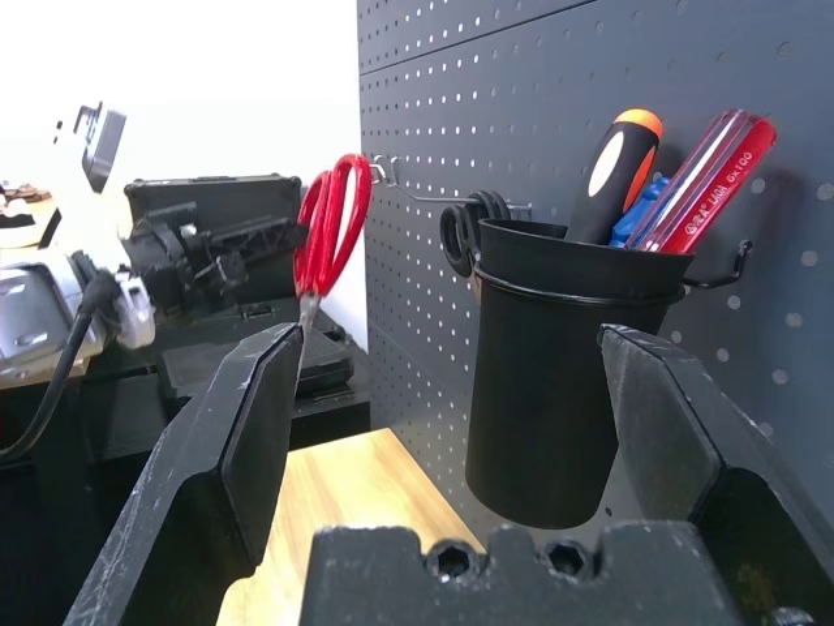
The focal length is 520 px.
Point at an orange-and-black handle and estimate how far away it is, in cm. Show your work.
Position in the image: (623, 157)
Edge pixels: (591, 167), (639, 191)
Size in the image = √((639 - 591)² + (191 - 167)²) = 54 px
Actual size ≈ 2.3 cm
Depth = focal length × actual size / size in the image = 520 × 2.3 / 54 = 22.1 cm
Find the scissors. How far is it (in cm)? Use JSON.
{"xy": [319, 264], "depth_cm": 30.3}
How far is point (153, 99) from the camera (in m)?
1.308
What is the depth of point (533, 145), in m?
0.326
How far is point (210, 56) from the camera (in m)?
1.298
